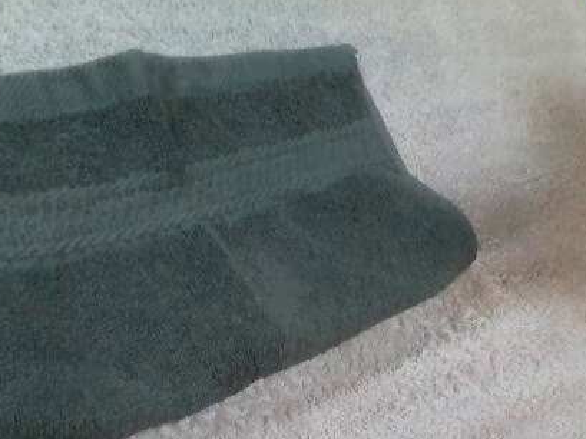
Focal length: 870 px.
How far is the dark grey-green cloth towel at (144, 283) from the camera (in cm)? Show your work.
True size: about 15.1 cm
Edge pixels: (112, 56), (164, 422)
Size in the image = sqrt((164 - 112)^2 + (422 - 56)^2) = 370 px
Depth = focal length * true size / size in the image = 870 * 15.1 / 370 = 35.5 cm
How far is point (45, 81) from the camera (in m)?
0.33
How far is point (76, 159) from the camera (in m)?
0.33
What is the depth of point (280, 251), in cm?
37.5
